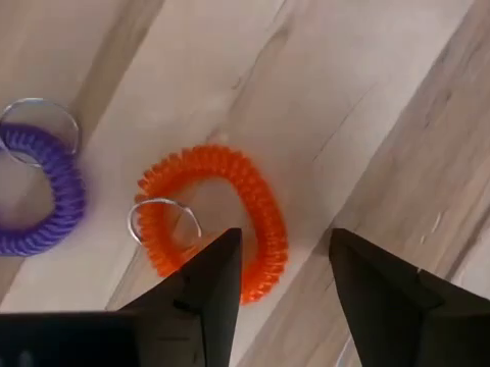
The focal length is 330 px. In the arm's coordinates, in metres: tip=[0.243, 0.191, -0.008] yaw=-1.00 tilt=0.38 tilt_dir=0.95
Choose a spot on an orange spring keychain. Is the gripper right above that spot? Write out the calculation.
Orange spring keychain: pixel (219, 220)
Spot straight below the gripper: (291, 241)
Error right in the image ≈ -0.024 m
Error up in the image ≈ 0.006 m
Image right, in the arm's axes = (cos(yaw), sin(yaw)) = (cos(-1.00), sin(-1.00)) = (0.540, -0.841)
Image up, in the arm's axes = (-sin(yaw), cos(yaw)) = (0.841, 0.540)
Move = error right × image right + error up × image up = -0.024 × (0.540, -0.841) + 0.006 × (0.841, 0.540) = (-0.008, 0.023) m
Target = tip + move = (0.243, 0.191) + (-0.008, 0.023) = (0.235, 0.214) m
Distance to move = √((-0.008)² + 0.023²) = 0.024 m
Lined up (within 0.02 m)? 0.024 ≥ 0.02, so no
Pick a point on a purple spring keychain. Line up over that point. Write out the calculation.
Purple spring keychain: pixel (10, 189)
Spot straight below the gripper: (291, 241)
Error right in the image ≈ -0.104 m
Error up in the image ≈ 0.016 m
Image right, in the arm's axes = (cos(yaw), sin(yaw)) = (cos(-1.00), sin(-1.00)) = (0.540, -0.841)
Image up, in the arm's axes = (-sin(yaw), cos(yaw)) = (0.841, 0.540)
Move = error right × image right + error up × image up = -0.104 × (0.540, -0.841) + 0.016 × (0.841, 0.540) = (-0.043, 0.096) m
Target = tip + move = (0.243, 0.191) + (-0.043, 0.096) = (0.200, 0.287) m
Distance to move = √((-0.043)² + 0.096²) = 0.105 m
Lined up before the move (within 0.02 m)? 0.105 ≥ 0.02, so no
